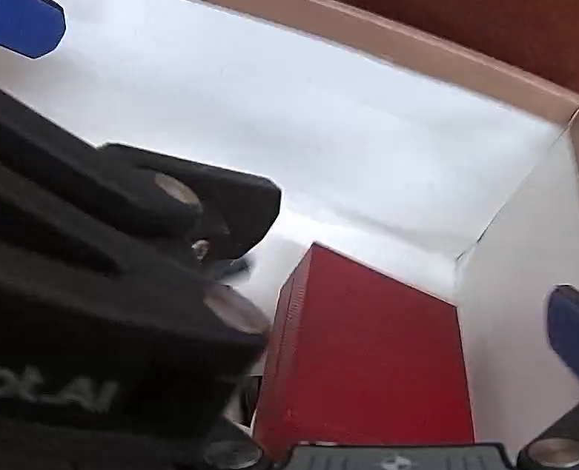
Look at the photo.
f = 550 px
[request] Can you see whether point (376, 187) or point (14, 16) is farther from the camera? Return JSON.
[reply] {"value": "point (376, 187)"}
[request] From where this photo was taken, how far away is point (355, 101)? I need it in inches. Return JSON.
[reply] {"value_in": 8.0}
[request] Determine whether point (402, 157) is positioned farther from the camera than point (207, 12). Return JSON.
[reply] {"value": true}
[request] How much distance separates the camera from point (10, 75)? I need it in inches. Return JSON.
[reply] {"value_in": 8.3}
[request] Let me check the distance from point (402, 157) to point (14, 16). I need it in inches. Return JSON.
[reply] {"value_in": 6.1}
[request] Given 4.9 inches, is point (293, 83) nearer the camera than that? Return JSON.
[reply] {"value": false}
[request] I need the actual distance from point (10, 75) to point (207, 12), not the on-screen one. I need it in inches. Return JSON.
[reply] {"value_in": 3.8}
